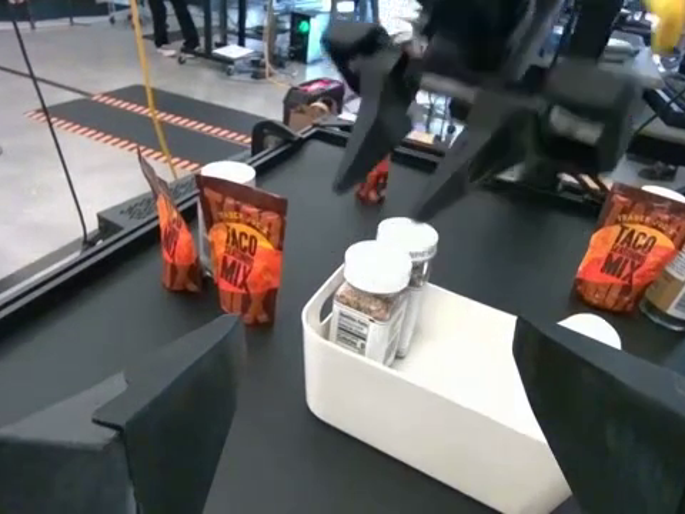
Distance of point 107,90 from the lens?
around 139.8 inches

Camera distance of point 56,307?
around 15.4 inches

How far away from the viewer does point 173,50 sit?
around 187.6 inches

how far between point 173,50 and point 220,209
around 202.8 inches

Which is more close to camera, point 601,197 or point 220,209?
point 220,209

